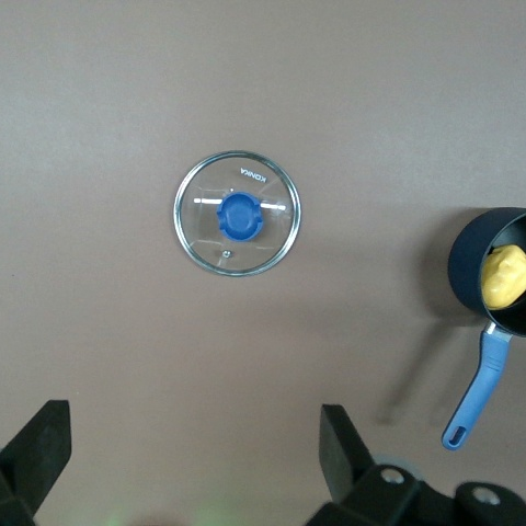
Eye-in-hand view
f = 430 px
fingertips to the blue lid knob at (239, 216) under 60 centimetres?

Yes.

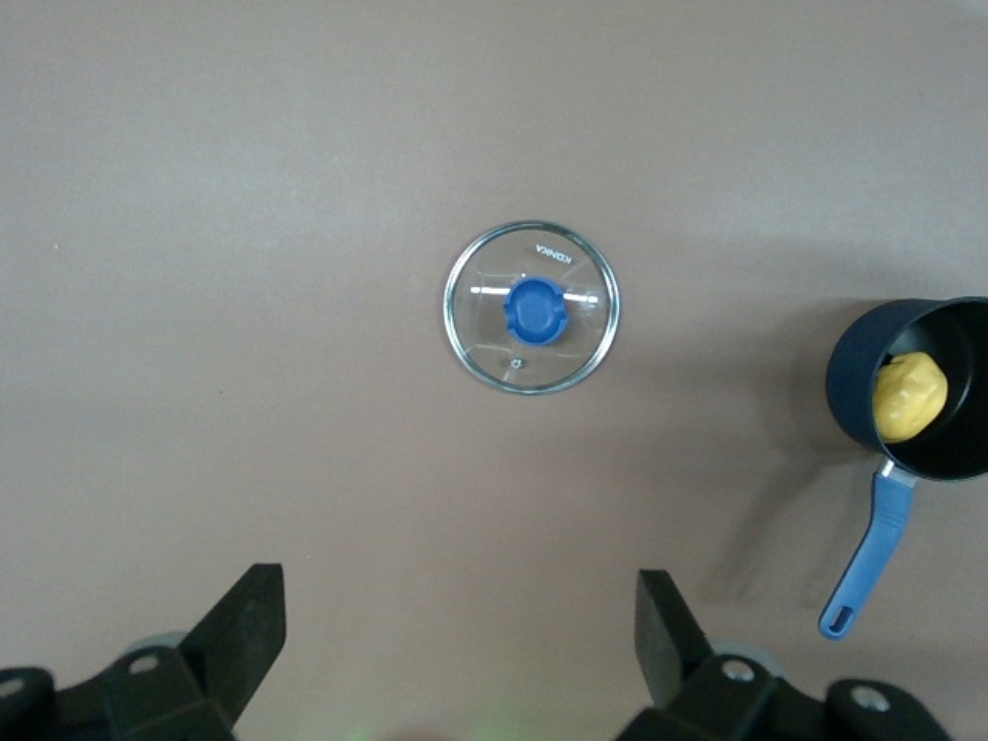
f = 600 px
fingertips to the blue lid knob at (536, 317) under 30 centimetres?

No.

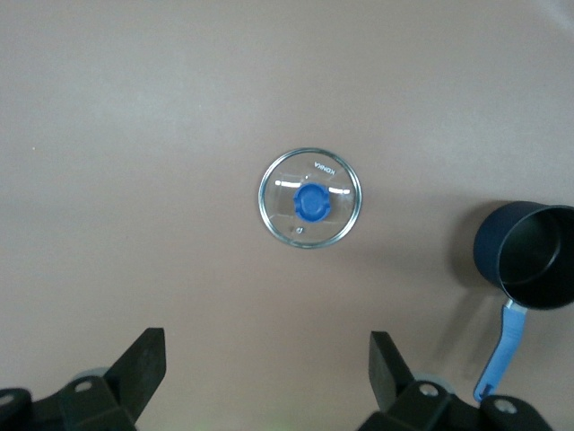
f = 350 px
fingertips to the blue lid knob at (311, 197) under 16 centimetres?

No.

